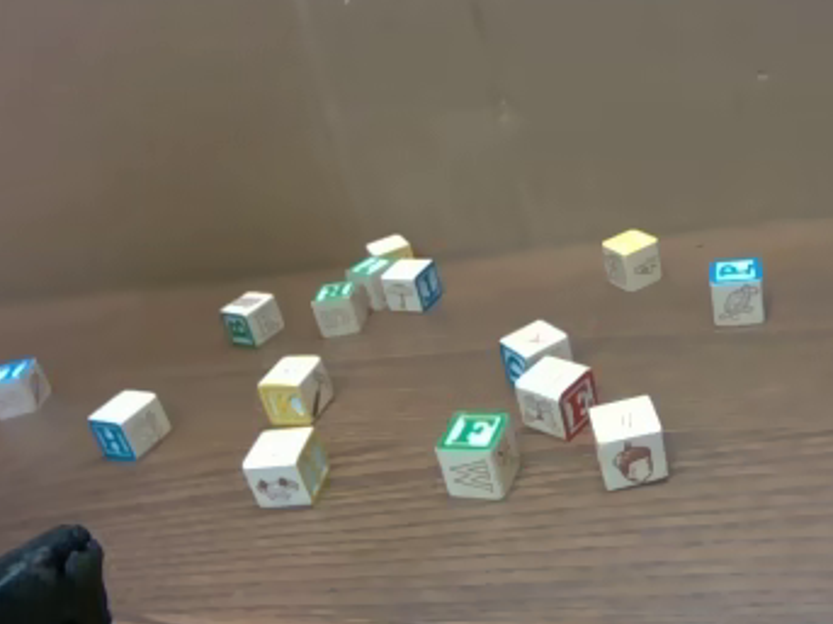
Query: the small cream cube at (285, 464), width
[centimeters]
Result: 4.4 cm.
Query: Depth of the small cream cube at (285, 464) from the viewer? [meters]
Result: 0.399 m.
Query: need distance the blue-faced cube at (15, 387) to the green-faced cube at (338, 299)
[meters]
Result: 0.241 m.
